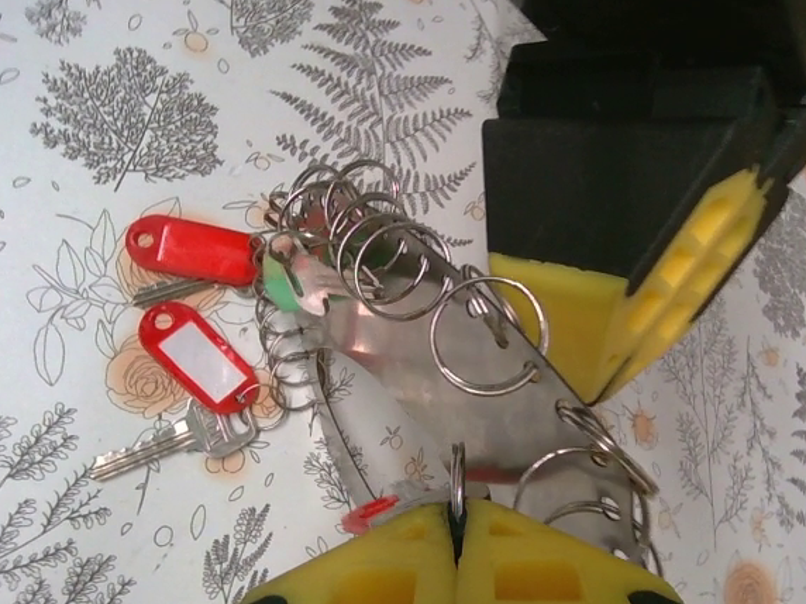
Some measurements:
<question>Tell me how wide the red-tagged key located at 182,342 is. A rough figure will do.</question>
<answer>Approx. 2 centimeters.</answer>
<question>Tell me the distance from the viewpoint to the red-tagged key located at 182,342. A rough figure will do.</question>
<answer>Approx. 20 centimeters.</answer>
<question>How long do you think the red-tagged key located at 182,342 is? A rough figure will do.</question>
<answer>Approx. 5 centimeters.</answer>
